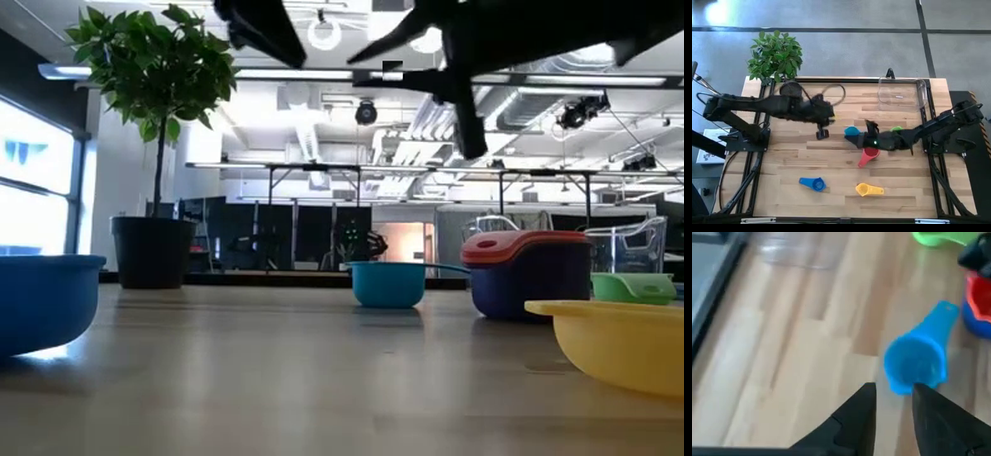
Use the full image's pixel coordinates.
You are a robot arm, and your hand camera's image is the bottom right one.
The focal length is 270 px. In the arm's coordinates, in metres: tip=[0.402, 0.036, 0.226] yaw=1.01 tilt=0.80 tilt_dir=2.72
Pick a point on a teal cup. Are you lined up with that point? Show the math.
Teal cup: pixel (917, 355)
Where the gripper would land if lowered vertically: (911, 448)
Gap right in the image ≈ 0.014 m
Gap up in the image ≈ 0.116 m
Image right, in the arm's axes = (cos(yaw), sin(yaw)) = (cos(1.01), sin(1.01)) = (0.532, 0.847)
Image up, in the arm's axes = (-sin(yaw), cos(yaw)) = (-0.847, 0.532)
Move = gap right * image right + gap up * image up = 0.014 * (0.532, 0.847) + 0.116 * (-0.847, 0.532) = (-0.091, 0.074) m
New position = tip + move = (0.402, 0.036) + (-0.091, 0.074) = (0.311, 0.110) m
Length of the move = sqrt((-0.091)^2 + 0.074^2) = 0.117 m
Lined up (within 0.02 m)? 0.117 >= 0.02, so no
